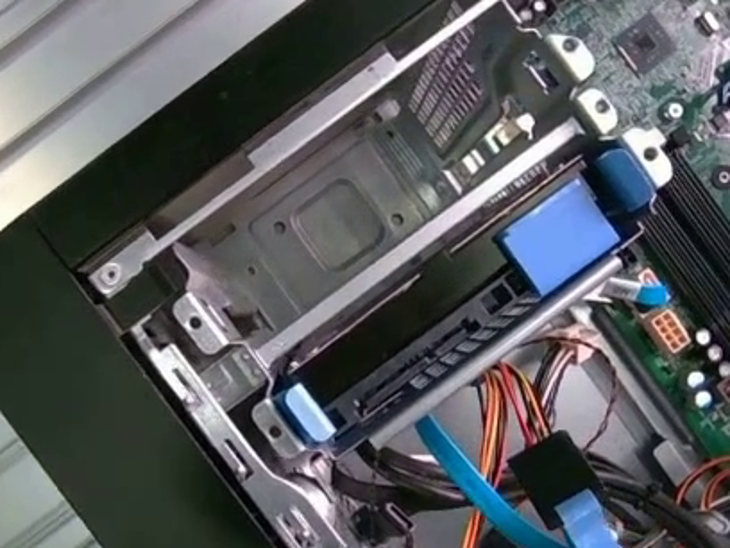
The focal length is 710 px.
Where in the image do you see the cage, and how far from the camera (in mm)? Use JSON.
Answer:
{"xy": [333, 226], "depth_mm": 343}

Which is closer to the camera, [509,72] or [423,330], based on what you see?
[423,330]

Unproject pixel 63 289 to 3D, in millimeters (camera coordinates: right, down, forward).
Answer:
(-74, 4, 169)

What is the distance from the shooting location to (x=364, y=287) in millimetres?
193

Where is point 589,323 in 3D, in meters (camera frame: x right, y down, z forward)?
(0.106, 0.024, 0.343)

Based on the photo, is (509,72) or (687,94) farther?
(687,94)

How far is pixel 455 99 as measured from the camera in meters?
0.275

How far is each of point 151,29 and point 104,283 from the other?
215 millimetres

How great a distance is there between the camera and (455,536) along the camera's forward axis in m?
0.340

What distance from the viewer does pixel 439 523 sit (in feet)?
1.116

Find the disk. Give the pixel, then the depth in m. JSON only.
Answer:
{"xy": [432, 366], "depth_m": 0.197}

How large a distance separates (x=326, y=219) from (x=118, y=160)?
0.177m

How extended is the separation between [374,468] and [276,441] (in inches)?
3.83

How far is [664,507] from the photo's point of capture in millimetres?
287

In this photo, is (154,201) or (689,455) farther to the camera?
(689,455)

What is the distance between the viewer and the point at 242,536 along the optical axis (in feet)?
0.556

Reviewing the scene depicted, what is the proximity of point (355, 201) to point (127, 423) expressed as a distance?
197 millimetres

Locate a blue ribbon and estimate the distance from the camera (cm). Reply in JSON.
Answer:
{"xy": [494, 505], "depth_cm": 22.2}

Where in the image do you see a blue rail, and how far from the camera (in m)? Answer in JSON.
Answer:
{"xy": [557, 237], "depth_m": 0.193}

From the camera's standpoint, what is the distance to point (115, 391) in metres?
0.169

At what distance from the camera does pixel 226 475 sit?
6.88 inches
